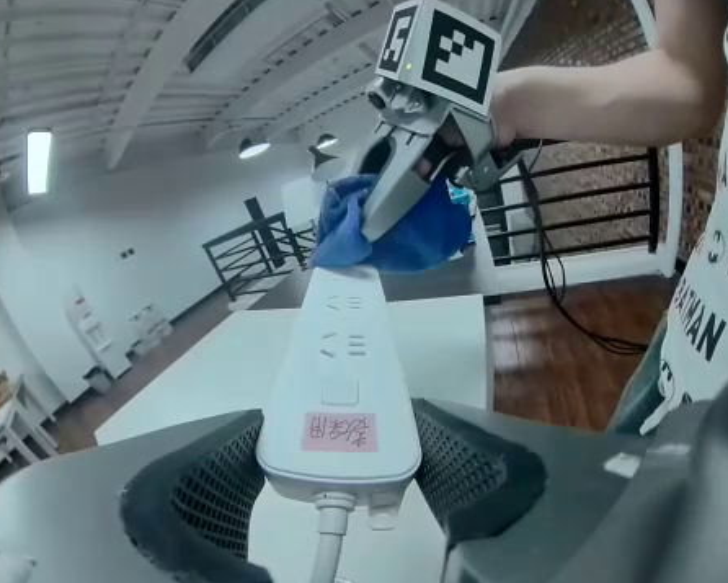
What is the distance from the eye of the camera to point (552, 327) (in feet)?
4.082

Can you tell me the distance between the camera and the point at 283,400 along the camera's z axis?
103 millimetres

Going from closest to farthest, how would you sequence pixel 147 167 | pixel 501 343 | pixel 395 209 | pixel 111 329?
pixel 395 209, pixel 501 343, pixel 111 329, pixel 147 167

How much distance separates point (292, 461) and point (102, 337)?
379.9 cm

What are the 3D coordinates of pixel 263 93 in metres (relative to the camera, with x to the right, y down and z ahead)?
(-1.417, -2.965, 2.821)

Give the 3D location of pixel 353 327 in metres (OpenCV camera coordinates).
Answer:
(-0.006, 0.021, 0.143)

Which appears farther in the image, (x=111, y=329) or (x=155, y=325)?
(x=155, y=325)

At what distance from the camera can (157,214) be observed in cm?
293.6

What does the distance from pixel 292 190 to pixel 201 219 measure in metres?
3.779

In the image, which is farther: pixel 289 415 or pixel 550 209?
pixel 550 209

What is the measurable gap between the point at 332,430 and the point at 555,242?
2040 millimetres

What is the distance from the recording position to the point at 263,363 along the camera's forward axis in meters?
0.511

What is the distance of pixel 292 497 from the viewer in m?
0.085

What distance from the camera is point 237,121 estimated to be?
322.7cm

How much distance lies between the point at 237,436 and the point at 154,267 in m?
4.238

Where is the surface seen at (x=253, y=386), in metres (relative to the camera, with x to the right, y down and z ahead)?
(-0.215, 0.195, 0.449)

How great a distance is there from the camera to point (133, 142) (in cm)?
235.6

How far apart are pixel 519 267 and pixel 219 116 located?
186.76 inches

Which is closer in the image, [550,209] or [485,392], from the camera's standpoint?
[485,392]

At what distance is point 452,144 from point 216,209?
15.628 feet

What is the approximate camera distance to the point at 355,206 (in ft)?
0.619

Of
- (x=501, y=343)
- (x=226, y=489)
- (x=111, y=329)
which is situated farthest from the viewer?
(x=111, y=329)

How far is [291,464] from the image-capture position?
0.078 metres
